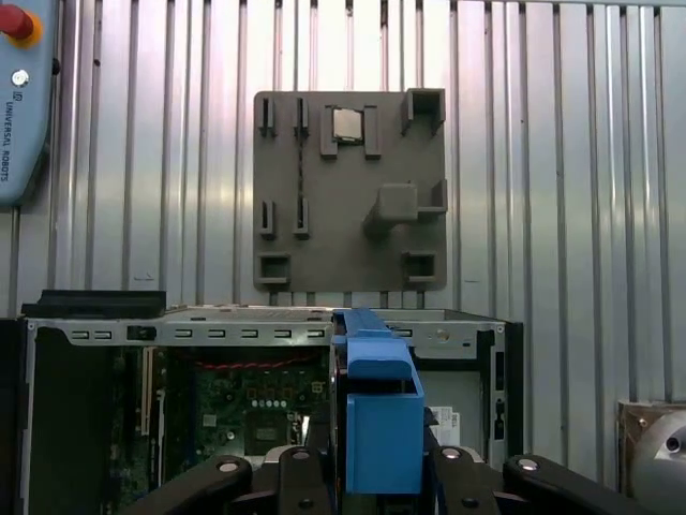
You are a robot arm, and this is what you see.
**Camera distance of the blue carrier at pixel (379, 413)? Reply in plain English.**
It's 11.1cm away.

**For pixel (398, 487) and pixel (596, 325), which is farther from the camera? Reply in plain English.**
Pixel (596, 325) is the more distant one.

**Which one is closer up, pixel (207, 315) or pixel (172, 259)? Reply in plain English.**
I'd say pixel (207, 315).

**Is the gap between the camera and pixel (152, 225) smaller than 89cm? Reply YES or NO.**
YES

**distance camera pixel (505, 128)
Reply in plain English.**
About 47.8cm.

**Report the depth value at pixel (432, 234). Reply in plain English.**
Approximately 46.1cm.

